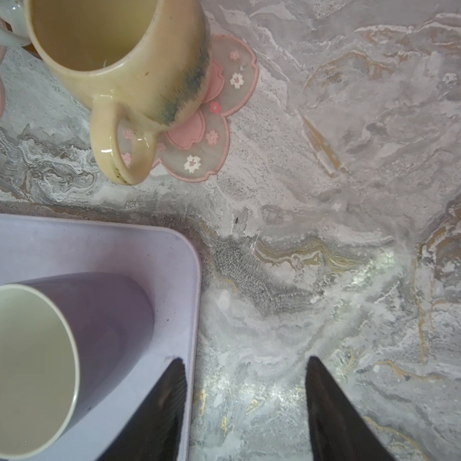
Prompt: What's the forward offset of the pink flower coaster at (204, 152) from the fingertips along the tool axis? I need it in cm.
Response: 16.0

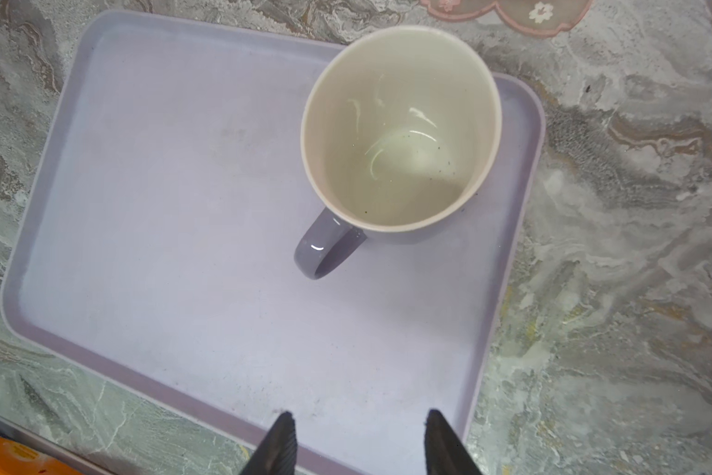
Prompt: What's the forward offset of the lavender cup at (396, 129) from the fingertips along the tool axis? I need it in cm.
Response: 16.2

